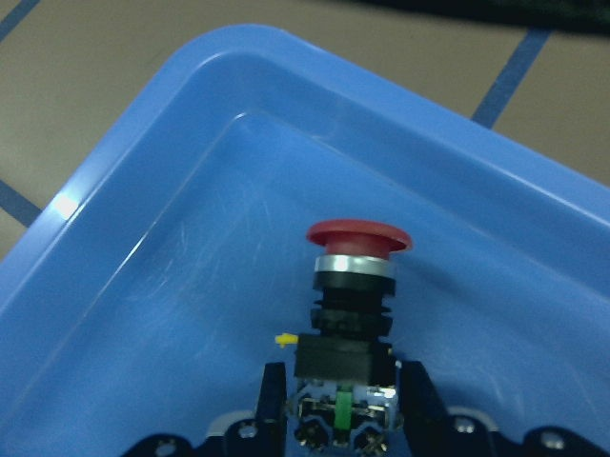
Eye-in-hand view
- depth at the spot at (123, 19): 23.1 centimeters
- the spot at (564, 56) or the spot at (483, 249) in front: the spot at (483, 249)
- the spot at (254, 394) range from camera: 16.5 centimeters
